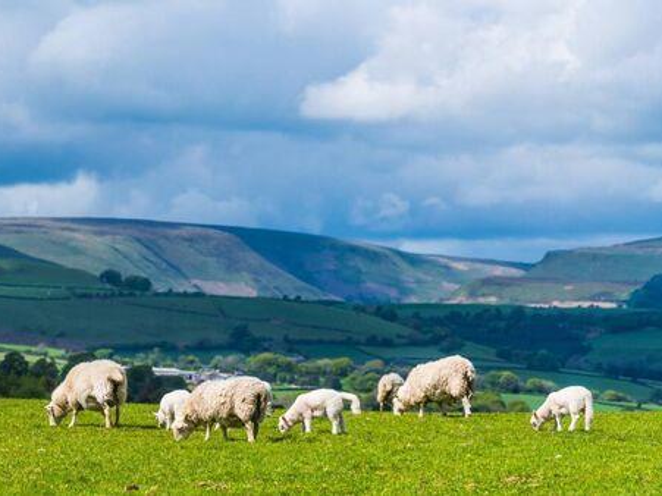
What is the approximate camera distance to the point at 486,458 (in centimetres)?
3602

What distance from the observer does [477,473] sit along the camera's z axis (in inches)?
1314

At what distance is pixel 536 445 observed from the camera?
3872 cm

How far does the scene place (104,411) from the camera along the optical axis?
4511 cm

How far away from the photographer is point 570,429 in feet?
143

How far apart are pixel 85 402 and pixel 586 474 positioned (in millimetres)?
18537

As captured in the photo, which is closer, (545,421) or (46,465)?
(46,465)

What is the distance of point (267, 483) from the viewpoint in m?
32.0

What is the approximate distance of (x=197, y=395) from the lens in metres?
41.3

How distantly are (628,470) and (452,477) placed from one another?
4.26m

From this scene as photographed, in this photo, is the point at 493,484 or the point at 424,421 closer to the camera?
the point at 493,484

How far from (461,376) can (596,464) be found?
14.6 meters

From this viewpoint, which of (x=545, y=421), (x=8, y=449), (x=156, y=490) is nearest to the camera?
(x=156, y=490)

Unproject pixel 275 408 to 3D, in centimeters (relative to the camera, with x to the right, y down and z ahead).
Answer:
(-230, 664, 5904)

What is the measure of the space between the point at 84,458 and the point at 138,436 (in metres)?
6.13

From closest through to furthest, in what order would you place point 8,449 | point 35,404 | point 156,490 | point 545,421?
point 156,490 < point 8,449 < point 545,421 < point 35,404

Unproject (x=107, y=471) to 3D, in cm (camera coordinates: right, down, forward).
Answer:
(-526, 527, 3363)

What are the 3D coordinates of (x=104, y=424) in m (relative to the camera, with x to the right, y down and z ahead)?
(-7.38, 5.77, 46.57)

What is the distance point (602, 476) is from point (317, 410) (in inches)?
472

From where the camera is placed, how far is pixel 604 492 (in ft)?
99.8

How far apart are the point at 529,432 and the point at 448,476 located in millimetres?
10400

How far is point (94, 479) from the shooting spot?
32595 millimetres

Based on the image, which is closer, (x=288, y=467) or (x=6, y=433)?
(x=288, y=467)
